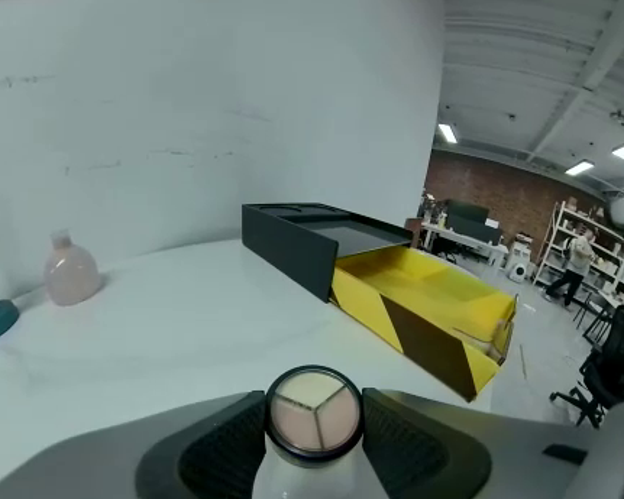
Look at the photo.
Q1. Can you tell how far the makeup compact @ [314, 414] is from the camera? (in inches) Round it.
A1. I'd estimate 3 in.

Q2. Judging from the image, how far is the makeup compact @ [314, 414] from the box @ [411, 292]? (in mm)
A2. Close to 282 mm.

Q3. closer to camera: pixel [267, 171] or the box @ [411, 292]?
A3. The box @ [411, 292] is nearer the lens.

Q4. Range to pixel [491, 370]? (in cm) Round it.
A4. Somewhere near 13 cm.

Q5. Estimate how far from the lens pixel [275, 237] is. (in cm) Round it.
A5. Roughly 34 cm.

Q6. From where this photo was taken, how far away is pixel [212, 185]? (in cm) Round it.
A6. Approximately 42 cm.

